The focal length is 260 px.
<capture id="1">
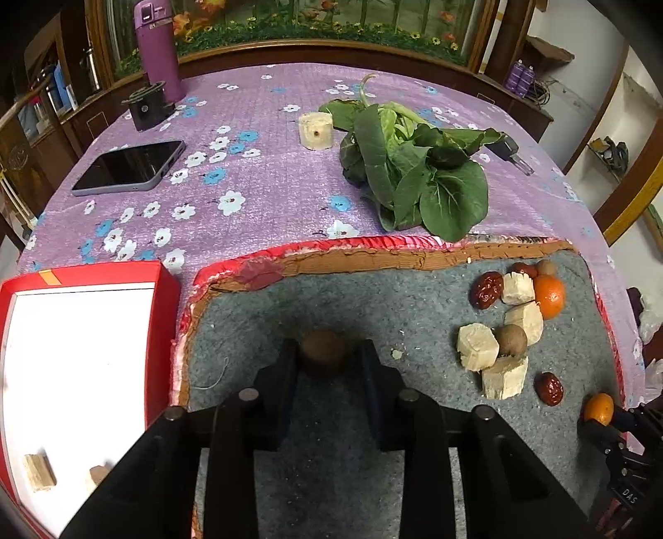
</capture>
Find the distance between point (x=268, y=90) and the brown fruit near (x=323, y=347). It comes to 15.6 inches.
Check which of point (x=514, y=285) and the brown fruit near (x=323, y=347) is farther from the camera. Point (x=514, y=285) lies farther out.
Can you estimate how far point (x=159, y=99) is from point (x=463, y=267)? Close to 16.7 inches.
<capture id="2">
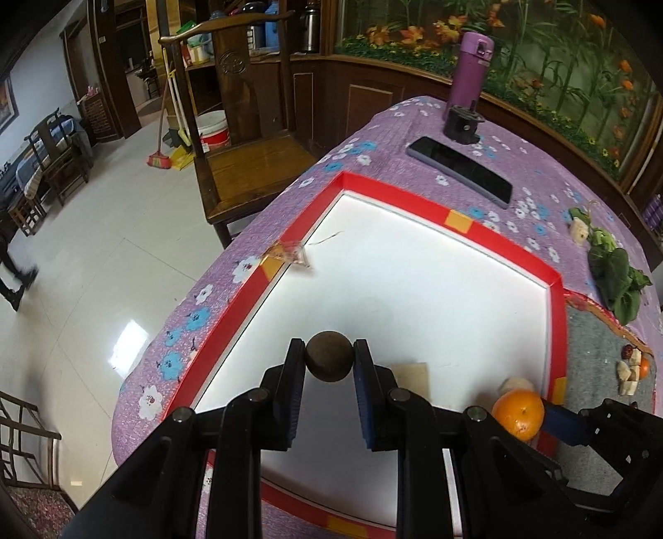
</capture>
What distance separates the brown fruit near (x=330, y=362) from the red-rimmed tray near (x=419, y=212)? Roughly 7.2 inches in a straight line.
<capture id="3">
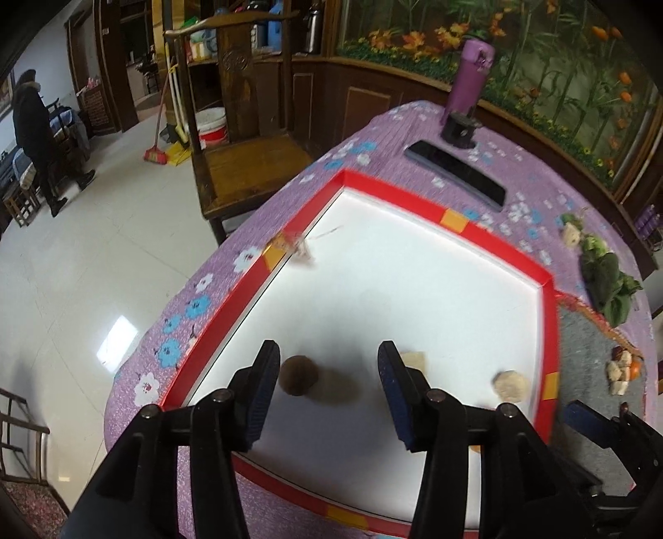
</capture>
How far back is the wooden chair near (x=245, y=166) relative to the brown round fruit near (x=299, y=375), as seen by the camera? Approximately 22.4 inches.
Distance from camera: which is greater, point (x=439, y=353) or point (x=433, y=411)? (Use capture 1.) The farther one is point (x=439, y=353).
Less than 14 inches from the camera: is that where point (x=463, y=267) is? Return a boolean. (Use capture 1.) true
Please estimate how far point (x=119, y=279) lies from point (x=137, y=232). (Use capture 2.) It's about 13.3 inches.
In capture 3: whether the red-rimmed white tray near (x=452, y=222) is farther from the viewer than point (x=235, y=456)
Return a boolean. true
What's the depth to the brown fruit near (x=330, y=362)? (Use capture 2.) It's 4.3 inches away.
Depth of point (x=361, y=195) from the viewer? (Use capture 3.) The camera is 10.1 inches from point (x=361, y=195).
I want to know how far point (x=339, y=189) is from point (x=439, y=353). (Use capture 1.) Roughly 5.6 inches.
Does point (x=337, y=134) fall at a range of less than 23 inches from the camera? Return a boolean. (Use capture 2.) false
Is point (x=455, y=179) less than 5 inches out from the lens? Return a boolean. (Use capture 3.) false
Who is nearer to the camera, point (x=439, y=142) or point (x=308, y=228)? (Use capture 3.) It looks like point (x=308, y=228) is nearer.
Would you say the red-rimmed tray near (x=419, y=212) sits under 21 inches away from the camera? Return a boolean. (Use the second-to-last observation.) true
